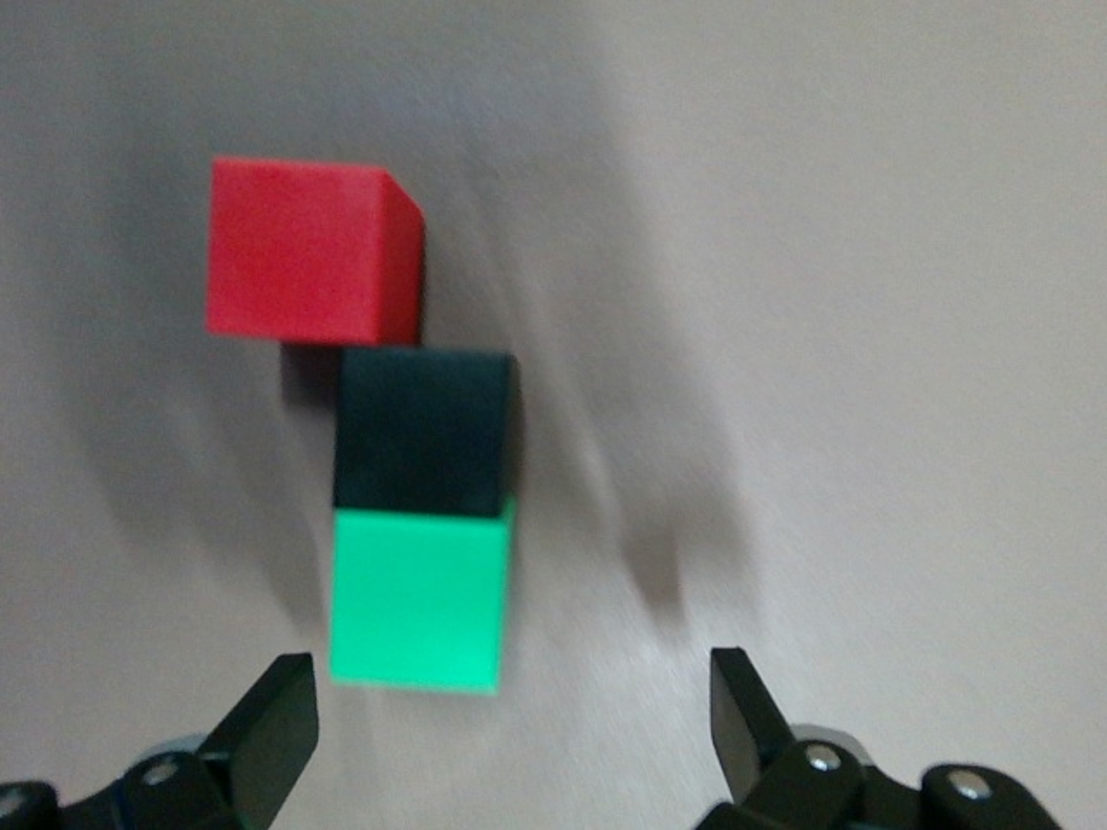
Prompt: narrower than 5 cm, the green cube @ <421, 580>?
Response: Yes

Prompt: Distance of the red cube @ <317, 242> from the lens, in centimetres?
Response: About 12.3 cm

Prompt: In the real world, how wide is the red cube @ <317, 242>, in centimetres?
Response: About 3.3 cm

